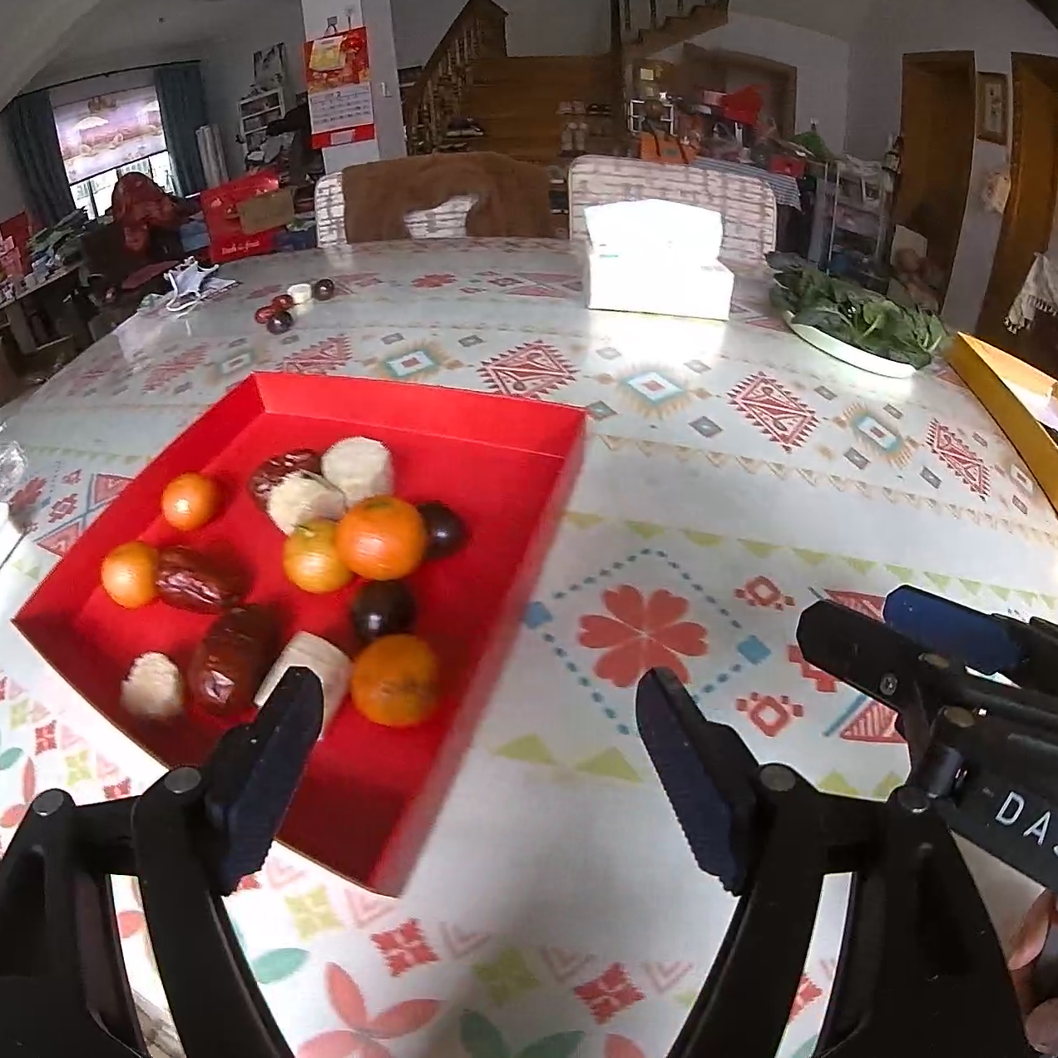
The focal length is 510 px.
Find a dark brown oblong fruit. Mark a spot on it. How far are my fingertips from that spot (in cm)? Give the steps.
Where the fingertips would meet: at (480, 671), depth ~ 13.1 cm
Dark brown oblong fruit: at (383, 609), depth ~ 18.7 cm
Ahead = object depth - fingertip depth = 18.7 - 13.1 = 5.6 cm
Right of the fingertips ~ -3.6 cm
Down from the fingertips ~ -0.8 cm
Total distance = sqrt(ahead**2 + right**2 + down**2) = sqrt(5.6**2 + (-3.6)**2 + (-0.8)**2) = 6.7 cm
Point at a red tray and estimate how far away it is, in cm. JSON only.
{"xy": [499, 459], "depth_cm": 27.6}
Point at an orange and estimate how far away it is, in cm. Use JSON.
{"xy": [393, 684], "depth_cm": 15.6}
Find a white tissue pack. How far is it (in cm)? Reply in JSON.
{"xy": [651, 259], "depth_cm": 38.6}
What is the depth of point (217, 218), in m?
2.016
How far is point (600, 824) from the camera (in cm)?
14.7
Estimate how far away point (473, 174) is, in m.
0.749
